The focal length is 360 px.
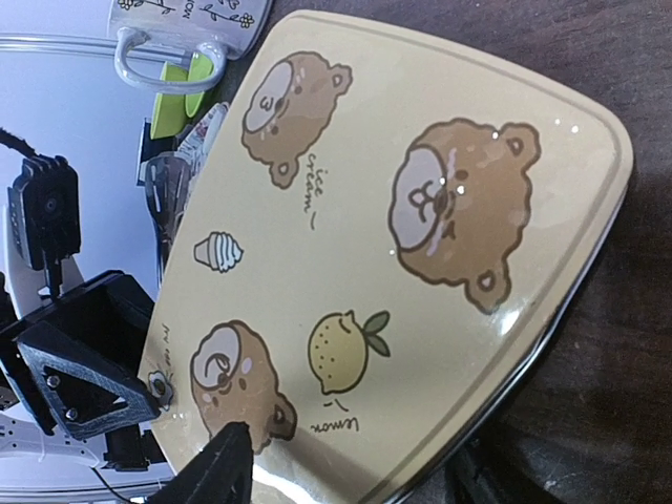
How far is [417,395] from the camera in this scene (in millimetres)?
72

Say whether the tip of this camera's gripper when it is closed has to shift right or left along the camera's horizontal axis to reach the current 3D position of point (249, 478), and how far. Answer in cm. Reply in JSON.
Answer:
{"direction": "left", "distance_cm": 2.9}

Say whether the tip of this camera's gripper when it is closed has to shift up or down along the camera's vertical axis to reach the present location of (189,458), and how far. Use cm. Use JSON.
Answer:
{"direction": "down", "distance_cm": 3.2}

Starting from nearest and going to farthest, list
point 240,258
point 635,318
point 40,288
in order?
point 635,318 < point 240,258 < point 40,288

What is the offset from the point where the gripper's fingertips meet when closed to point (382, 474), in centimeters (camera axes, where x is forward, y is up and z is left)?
(-1.8, 0.0, -0.8)

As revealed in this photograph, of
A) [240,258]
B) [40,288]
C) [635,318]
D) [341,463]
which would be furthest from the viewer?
[40,288]

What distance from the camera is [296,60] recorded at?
0.097 metres

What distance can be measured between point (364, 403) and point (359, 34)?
96 mm

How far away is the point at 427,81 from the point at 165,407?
0.509ft

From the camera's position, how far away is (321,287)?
0.289 ft

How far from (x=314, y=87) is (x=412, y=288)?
0.200 feet

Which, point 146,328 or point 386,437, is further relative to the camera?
point 146,328

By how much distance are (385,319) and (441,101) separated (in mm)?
51

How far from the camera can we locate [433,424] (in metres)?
0.069

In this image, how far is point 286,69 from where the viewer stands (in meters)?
0.100

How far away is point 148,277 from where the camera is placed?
0.680 metres

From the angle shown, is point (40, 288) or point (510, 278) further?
point (40, 288)

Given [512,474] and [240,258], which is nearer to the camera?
[512,474]

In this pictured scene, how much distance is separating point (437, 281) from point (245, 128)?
0.078 m

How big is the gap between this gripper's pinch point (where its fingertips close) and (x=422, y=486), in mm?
42

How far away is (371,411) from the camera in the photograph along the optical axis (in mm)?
78

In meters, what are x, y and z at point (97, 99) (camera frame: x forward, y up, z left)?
(0.596, 0.326, 0.528)

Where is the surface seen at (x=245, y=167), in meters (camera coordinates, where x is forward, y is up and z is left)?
(0.107, 0.026, 0.030)

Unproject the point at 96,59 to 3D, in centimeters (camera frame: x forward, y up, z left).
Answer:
(58.3, 42.5, 54.7)

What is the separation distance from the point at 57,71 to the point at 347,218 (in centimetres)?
85.6

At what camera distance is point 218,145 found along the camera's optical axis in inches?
4.55

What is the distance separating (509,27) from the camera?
0.083 metres
